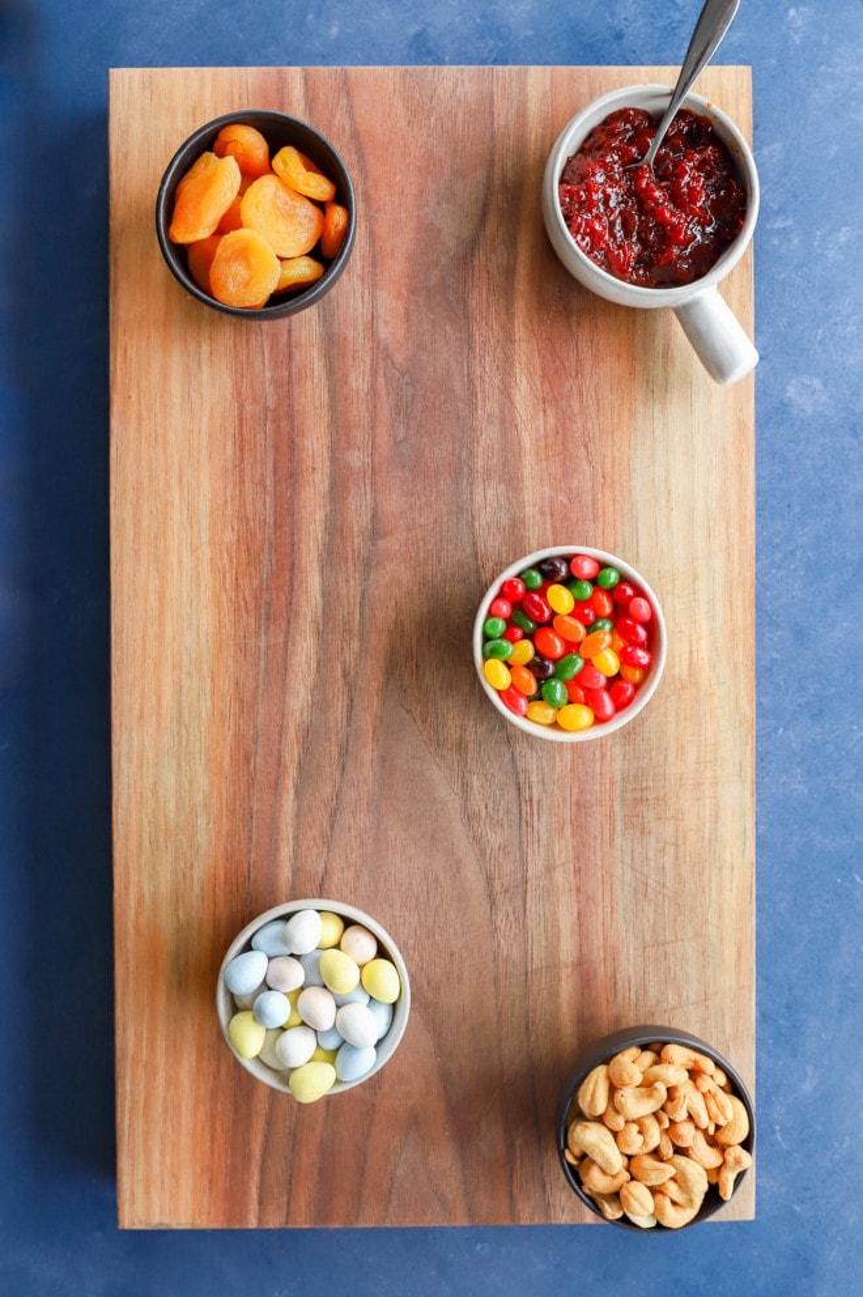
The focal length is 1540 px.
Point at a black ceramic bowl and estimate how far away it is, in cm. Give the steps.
Pixel: (276, 141)
Edges: (239, 317), (273, 113)
Size in the image = sqrt((273 - 239)^2 + (317 - 113)^2) = 207 px
Physical size: about 9.8 cm
Distance from the camera = focal length * physical size / size in the image = 1540 * 9.8 / 207 = 72.9 cm
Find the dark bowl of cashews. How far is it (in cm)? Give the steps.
Pixel: (653, 1128)
Edges: (621, 1032), (687, 1225)
Size in the image = sqrt((687 - 621)^2 + (1225 - 1032)^2) = 204 px
Physical size: about 9.6 cm
Distance from the camera = focal length * physical size / size in the image = 1540 * 9.6 / 204 = 72.5 cm
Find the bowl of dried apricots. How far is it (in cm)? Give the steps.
Pixel: (255, 215)
Edges: (250, 113), (263, 317)
Size in the image = sqrt((263 - 250)^2 + (317 - 113)^2) = 204 px
Physical size: about 9.7 cm
Distance from the camera = focal length * physical size / size in the image = 1540 * 9.7 / 204 = 73.2 cm
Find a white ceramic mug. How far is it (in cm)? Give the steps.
Pixel: (687, 297)
Edges: (595, 101), (736, 381)
Size in the image = sqrt((736 - 595)^2 + (381 - 101)^2) = 313 px
Physical size: about 14.6 cm
Distance from the camera = focal length * physical size / size in the image = 1540 * 14.6 / 313 = 71.8 cm
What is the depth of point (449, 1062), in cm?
78.2
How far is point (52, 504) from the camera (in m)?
0.868
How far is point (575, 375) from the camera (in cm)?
77.1
